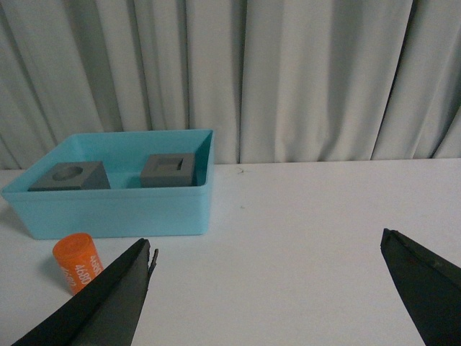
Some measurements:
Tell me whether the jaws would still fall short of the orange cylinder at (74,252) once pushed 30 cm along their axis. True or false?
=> False
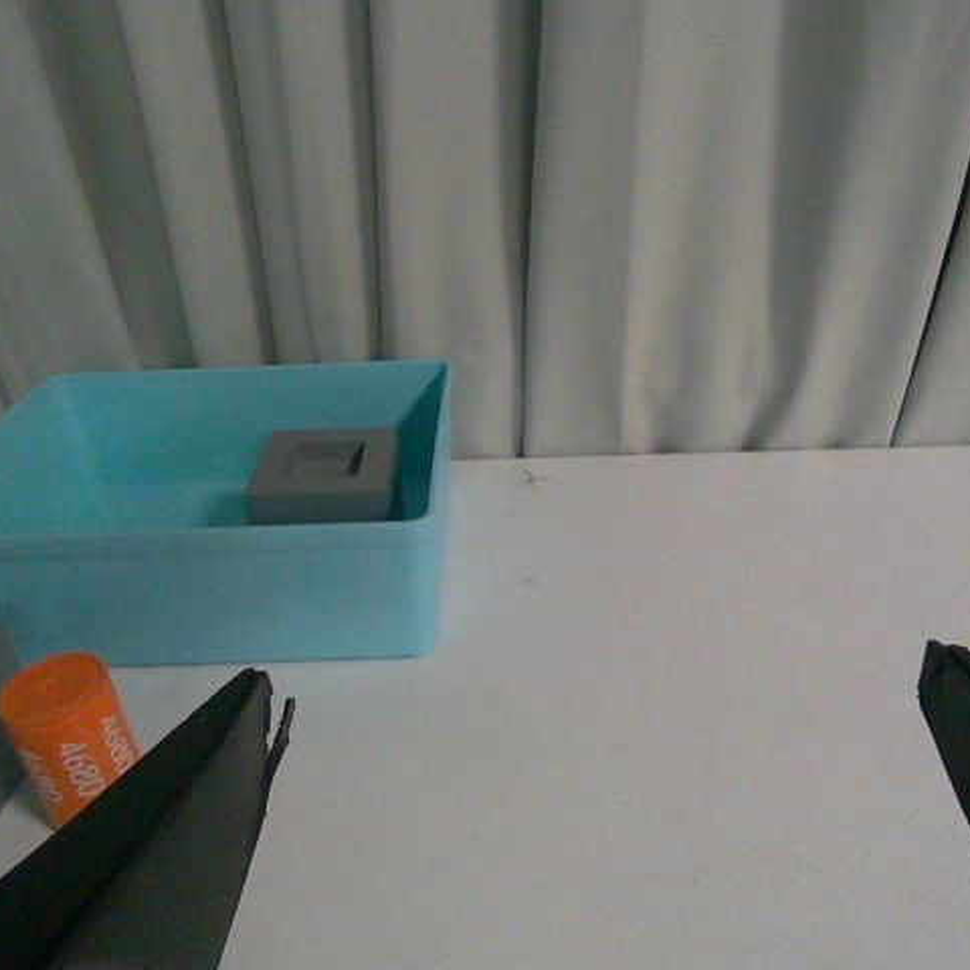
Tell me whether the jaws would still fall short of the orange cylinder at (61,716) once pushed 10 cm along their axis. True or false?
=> True
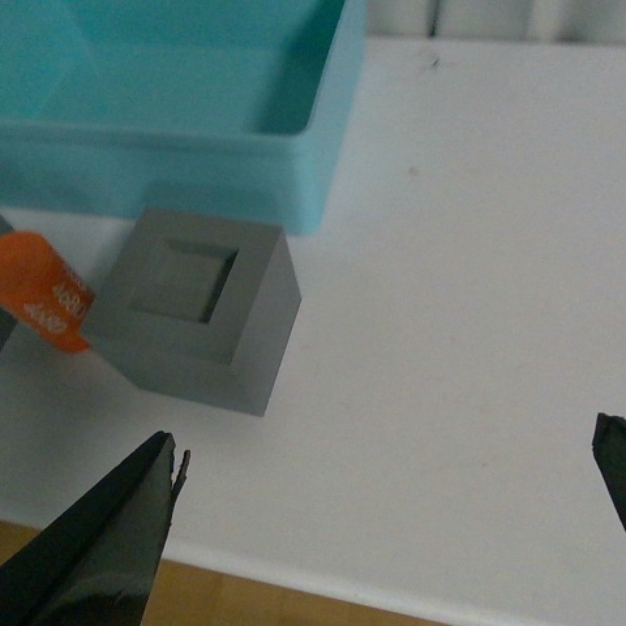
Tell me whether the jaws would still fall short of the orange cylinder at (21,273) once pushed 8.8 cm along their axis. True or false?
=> True
